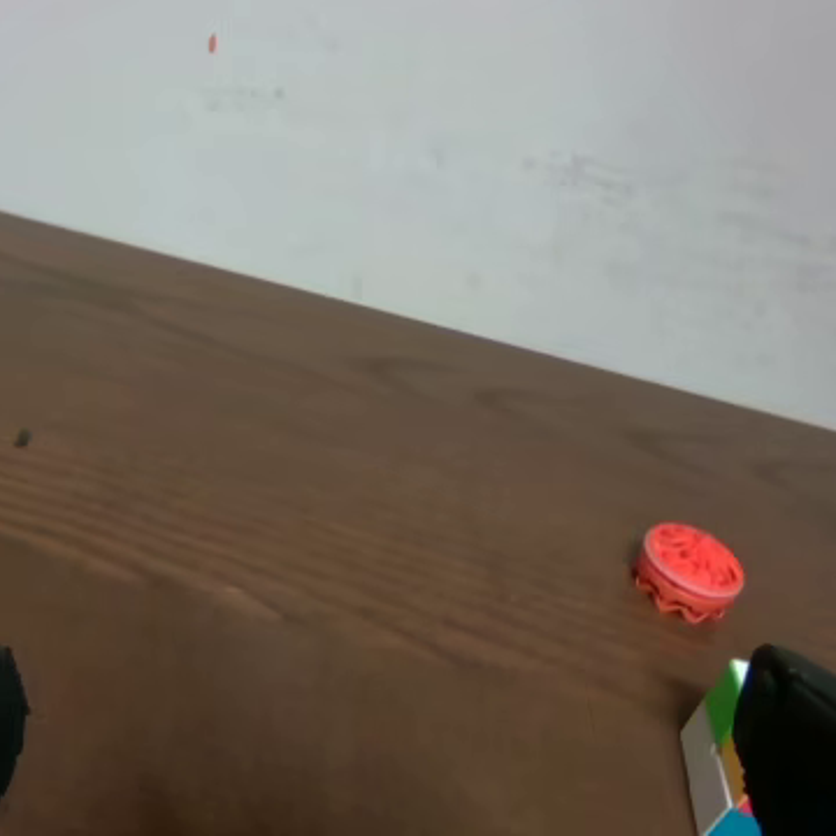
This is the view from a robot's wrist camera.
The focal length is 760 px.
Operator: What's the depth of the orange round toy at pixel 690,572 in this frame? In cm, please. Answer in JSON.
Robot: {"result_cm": 37.6}
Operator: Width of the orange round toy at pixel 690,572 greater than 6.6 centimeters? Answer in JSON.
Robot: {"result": false}
